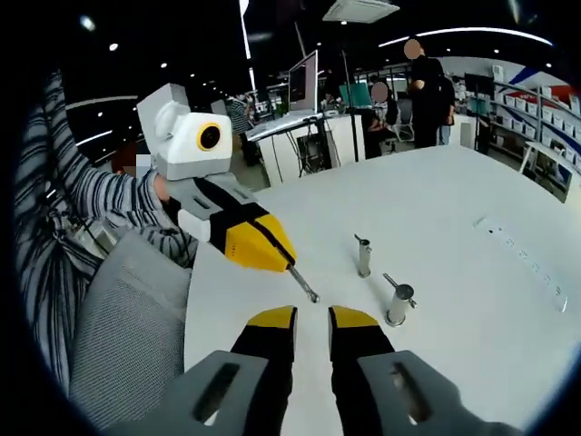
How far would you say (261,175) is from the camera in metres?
3.055

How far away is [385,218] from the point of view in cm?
35.9

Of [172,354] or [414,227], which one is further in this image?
[414,227]

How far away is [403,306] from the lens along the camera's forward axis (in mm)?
161

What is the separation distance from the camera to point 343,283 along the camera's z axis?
10.29 inches

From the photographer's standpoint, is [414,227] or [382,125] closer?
[414,227]

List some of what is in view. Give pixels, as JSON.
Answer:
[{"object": "thin cotter pin", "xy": [304, 283]}]

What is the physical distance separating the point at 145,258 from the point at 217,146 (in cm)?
26.8

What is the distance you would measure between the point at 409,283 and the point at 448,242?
0.121 m

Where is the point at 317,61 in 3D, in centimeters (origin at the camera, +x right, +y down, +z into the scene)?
(4.8, -53.4, 46.7)

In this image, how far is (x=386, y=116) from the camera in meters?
2.064

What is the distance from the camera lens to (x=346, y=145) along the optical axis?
6.616ft

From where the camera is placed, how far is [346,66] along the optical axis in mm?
1295

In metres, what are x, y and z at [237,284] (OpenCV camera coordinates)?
(-0.109, 0.104, 0.296)

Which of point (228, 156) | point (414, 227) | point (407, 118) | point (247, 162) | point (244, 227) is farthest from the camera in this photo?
point (247, 162)

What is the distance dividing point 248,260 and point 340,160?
2.172 metres

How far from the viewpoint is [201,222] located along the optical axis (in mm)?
128

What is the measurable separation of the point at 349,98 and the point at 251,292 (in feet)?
6.029
